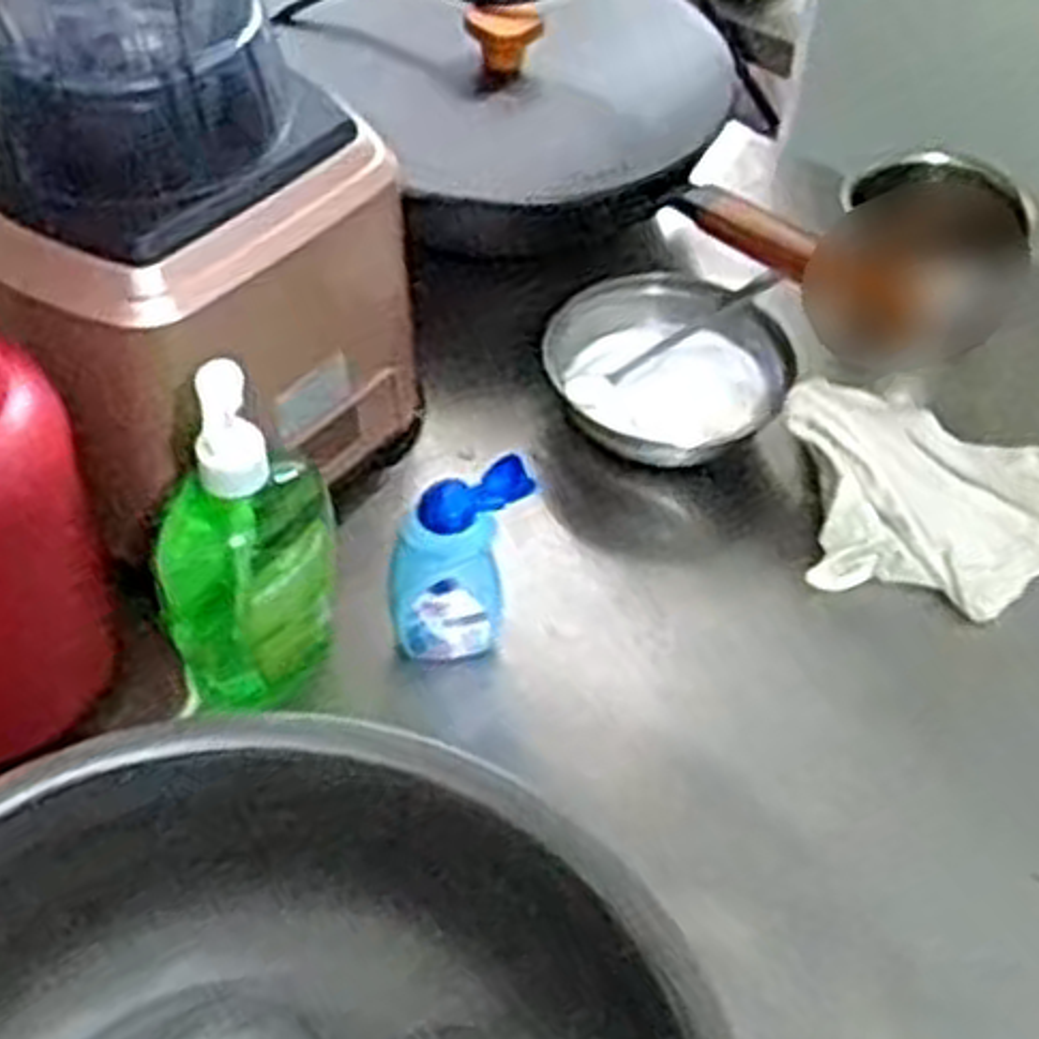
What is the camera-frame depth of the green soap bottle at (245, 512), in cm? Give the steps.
Edges: (233, 359), (233, 708)
True size parallel to the image plane ≈ 15.9 cm
Size in the image = 708 − 359 = 349 px
Focal length ≈ 1510 px
Depth = focal length × true size / size in the image = 1510 × 15.9 / 349 = 68.8 cm
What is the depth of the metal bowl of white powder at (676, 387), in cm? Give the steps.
Edges: (541, 365), (797, 365)
True size parallel to the image plane ≈ 14.5 cm
Size in the image = 797 − 541 = 256 px
Depth = focal length × true size / size in the image = 1510 × 14.5 / 256 = 85.5 cm
